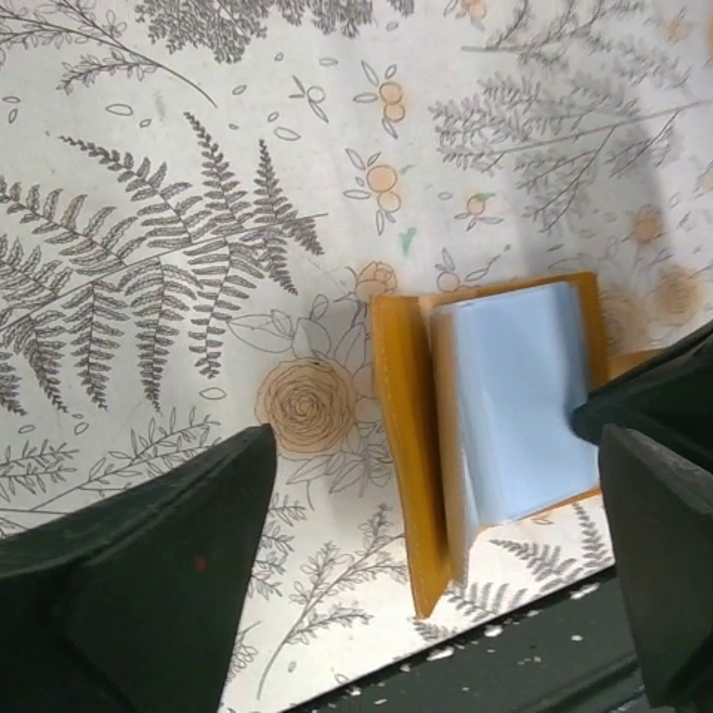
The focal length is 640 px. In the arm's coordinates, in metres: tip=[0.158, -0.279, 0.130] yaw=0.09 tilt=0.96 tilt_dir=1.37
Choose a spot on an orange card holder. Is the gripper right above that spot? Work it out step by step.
Orange card holder: pixel (404, 418)
Spot straight below the gripper: (335, 416)
Offset right in the picture ≈ 0.022 m
Offset up in the picture ≈ 0.000 m
Picture right, in the arm's axes = (cos(yaw), sin(yaw)) = (cos(0.09), sin(0.09)) = (0.996, 0.090)
Picture up, in the arm's axes = (-sin(yaw), cos(yaw)) = (-0.090, 0.996)
Move = offset right · picture right + offset up · picture up = 0.022 · (0.996, 0.090) + 0.000 · (-0.090, 0.996) = (0.022, 0.002) m
Target = tip + move = (0.158, -0.279) + (0.022, 0.002) = (0.180, -0.277) m
Distance to move = √(0.022² + 0.002²) = 0.022 m
Lined up (within 0.02 m)? 0.022 ≥ 0.02, so no
